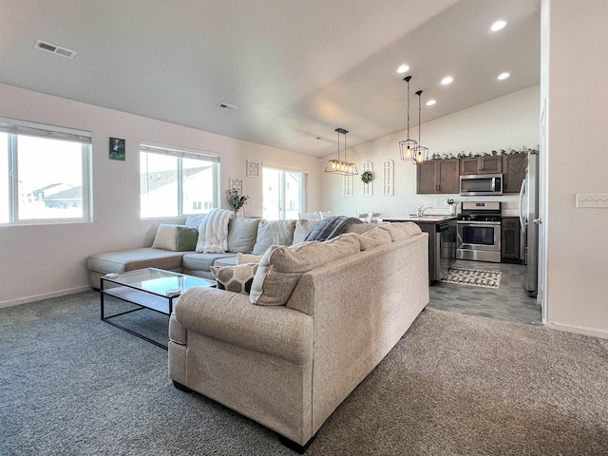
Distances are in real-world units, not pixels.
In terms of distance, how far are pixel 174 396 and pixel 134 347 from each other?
0.87 m

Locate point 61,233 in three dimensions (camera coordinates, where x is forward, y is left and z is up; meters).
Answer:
(3.77, 2.85, -0.06)

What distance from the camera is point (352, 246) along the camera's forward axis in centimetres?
193

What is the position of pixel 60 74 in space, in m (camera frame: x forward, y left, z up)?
(3.27, 2.48, 1.56)

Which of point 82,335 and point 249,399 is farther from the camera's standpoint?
point 82,335

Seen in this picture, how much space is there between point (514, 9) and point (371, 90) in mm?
1897

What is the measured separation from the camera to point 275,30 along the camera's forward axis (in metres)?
3.12

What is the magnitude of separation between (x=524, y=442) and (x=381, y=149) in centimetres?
694

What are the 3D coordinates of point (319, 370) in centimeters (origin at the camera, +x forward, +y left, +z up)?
(145, -7, -64)

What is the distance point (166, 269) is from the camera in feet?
12.8

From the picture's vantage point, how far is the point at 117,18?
2666mm

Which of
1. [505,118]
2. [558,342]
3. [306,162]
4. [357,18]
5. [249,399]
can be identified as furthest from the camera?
[306,162]

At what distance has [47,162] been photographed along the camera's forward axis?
374cm

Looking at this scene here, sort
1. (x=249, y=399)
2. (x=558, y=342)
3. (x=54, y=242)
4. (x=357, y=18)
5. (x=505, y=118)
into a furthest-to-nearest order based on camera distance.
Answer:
1. (x=505, y=118)
2. (x=54, y=242)
3. (x=357, y=18)
4. (x=558, y=342)
5. (x=249, y=399)

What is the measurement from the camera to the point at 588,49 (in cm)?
261

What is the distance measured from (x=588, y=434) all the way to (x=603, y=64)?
2.73 metres

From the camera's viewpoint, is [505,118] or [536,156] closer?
[536,156]

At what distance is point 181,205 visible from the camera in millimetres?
5258

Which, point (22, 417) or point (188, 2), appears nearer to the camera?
point (22, 417)

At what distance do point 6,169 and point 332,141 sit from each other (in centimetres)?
561

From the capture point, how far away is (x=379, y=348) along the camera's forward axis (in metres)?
2.08

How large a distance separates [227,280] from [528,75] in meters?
6.33

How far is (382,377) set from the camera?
1999 millimetres
